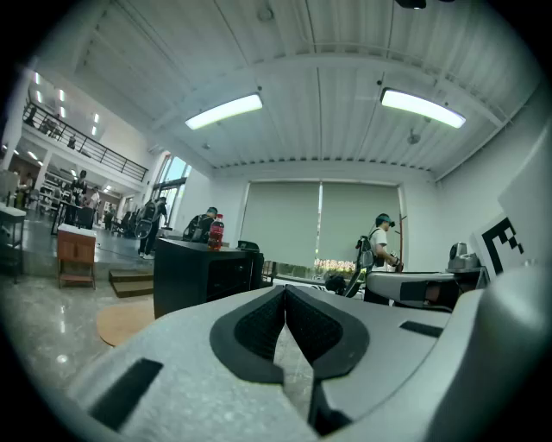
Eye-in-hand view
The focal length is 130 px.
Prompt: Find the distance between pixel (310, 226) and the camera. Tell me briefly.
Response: About 2.63 m.

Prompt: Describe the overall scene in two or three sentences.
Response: This is a wide, fisheye view of a large, bright indoor space with a pale ceiling, long ceiling lights and a shiny floor. Several people are standing around the room, and there is furniture such as a black cabinet and a small brown one. Part of a gripper fills the foreground, and an upper level with a railing is visible in the background.

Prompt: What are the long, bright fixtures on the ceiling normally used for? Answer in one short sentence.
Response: They are used to light up the room.

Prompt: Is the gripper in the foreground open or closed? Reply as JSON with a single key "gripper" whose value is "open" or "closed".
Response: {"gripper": "closed"}

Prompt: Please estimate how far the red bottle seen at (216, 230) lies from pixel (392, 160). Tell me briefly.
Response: I get 3.28 m.

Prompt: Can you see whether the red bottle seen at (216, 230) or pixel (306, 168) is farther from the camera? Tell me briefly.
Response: My answer is pixel (306, 168).

